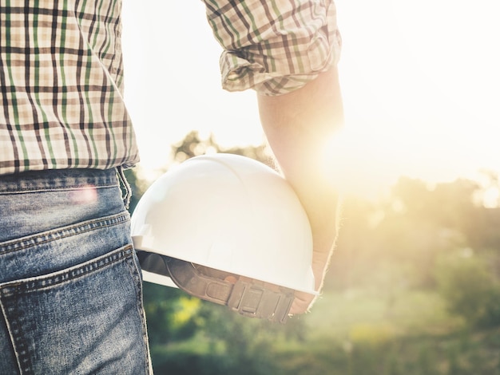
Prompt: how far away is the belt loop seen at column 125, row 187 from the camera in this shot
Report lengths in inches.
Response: The belt loop seen at column 125, row 187 sits 44.2 inches from the camera.

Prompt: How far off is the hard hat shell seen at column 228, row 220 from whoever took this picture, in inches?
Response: The distance from the camera to the hard hat shell seen at column 228, row 220 is 50.7 inches.

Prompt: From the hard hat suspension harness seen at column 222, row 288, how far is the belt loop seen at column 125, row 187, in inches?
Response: The direct distance between the hard hat suspension harness seen at column 222, row 288 and the belt loop seen at column 125, row 187 works out to 8.7 inches.

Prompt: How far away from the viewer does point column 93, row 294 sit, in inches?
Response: Looking through the camera, point column 93, row 294 is about 37.8 inches away.

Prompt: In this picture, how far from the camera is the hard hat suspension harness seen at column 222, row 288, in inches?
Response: The hard hat suspension harness seen at column 222, row 288 appears at a camera distance of 49.2 inches.

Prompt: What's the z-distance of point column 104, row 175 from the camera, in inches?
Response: The z-distance from the camera to point column 104, row 175 is 39.5 inches.

